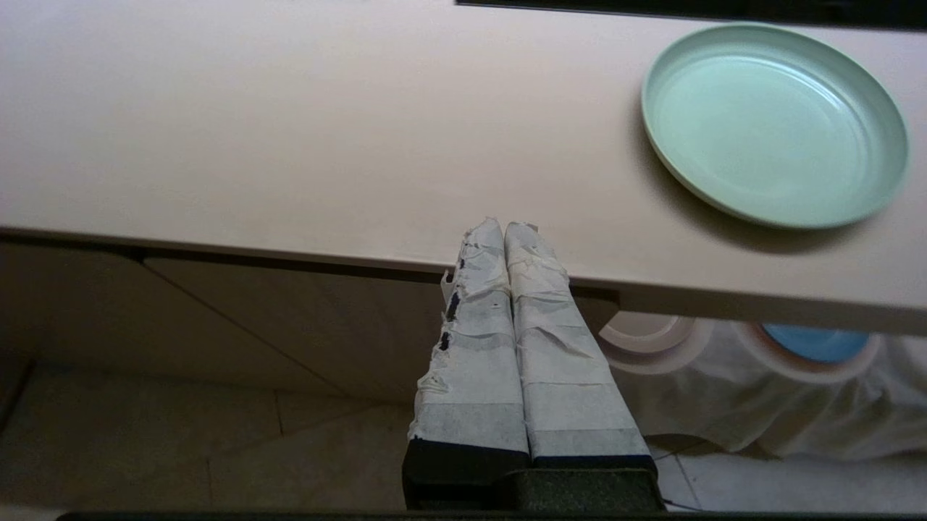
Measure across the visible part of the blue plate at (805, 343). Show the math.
Physical size ~ 13.4 cm
Edge pixels: (775, 341), (862, 349)
Size in pixels = sqrt((862 - 775)**2 + (349 - 341)**2) = 87 px
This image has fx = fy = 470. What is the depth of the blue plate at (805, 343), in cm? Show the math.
Depth = focal length * physical size / size in pixels = 470 * 13.4 / 87 = 72.4 cm
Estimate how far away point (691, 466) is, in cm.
110.7
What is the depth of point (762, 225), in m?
0.338
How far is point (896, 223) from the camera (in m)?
0.338
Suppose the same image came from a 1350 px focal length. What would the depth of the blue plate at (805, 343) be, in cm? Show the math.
Depth = focal length * physical size / size in pixels = 1350 * 13.4 / 87 = 207.9 cm
